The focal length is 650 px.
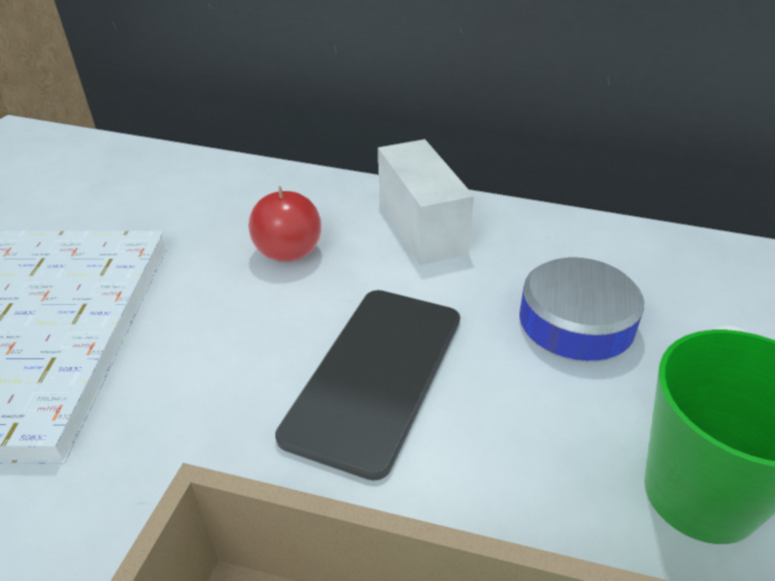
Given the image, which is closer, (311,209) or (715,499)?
(715,499)

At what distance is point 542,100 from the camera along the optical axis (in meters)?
0.705

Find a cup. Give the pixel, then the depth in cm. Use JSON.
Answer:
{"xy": [728, 411], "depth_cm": 37.5}

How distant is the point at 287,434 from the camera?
0.404 meters

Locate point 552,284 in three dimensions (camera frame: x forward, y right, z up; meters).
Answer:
(0.471, 0.120, 0.005)

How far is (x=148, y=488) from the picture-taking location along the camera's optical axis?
15.14 inches

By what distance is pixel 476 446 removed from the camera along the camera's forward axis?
15.92 inches

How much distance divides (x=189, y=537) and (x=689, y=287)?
416 mm

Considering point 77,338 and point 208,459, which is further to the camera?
point 77,338

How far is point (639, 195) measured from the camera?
0.735 metres

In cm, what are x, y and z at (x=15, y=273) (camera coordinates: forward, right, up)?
(51.7, -29.7, 1.4)

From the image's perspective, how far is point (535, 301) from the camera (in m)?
0.458

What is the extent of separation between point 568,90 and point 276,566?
1.844 feet

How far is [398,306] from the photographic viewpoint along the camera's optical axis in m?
0.495

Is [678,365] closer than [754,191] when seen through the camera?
Yes

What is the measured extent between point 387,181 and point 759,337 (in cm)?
33.4

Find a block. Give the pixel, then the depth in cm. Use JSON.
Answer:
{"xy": [425, 201], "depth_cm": 51.6}

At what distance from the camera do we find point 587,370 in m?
0.453
